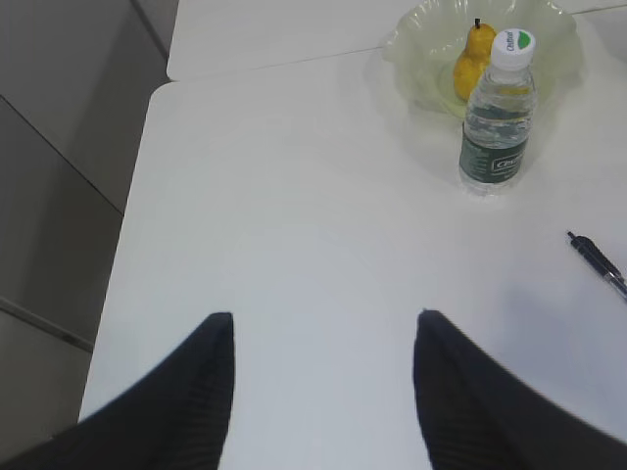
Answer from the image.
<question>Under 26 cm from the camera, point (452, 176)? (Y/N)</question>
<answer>N</answer>
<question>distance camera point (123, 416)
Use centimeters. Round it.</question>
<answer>Point (123, 416) sits about 7 cm away.</answer>
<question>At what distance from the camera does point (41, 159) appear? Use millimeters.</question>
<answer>1062 mm from the camera.</answer>
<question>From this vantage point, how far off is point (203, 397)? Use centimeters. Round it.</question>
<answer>About 9 cm.</answer>
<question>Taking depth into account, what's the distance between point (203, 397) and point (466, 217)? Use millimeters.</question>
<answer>It's about 452 mm.</answer>
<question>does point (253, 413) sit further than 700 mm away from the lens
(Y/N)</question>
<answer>N</answer>
